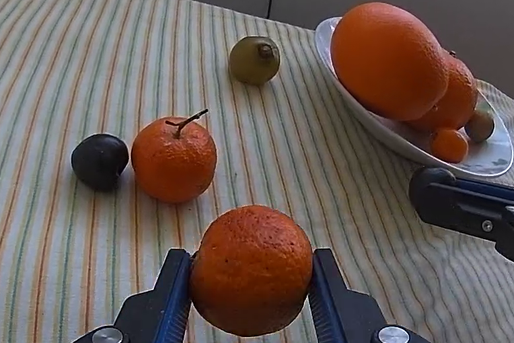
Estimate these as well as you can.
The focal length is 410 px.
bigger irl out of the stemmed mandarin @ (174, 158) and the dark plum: the stemmed mandarin
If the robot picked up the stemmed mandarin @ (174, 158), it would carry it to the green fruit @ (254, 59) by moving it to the right in the frame.
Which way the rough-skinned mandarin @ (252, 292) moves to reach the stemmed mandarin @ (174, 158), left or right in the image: left.
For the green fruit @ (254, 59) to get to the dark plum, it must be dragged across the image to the left.
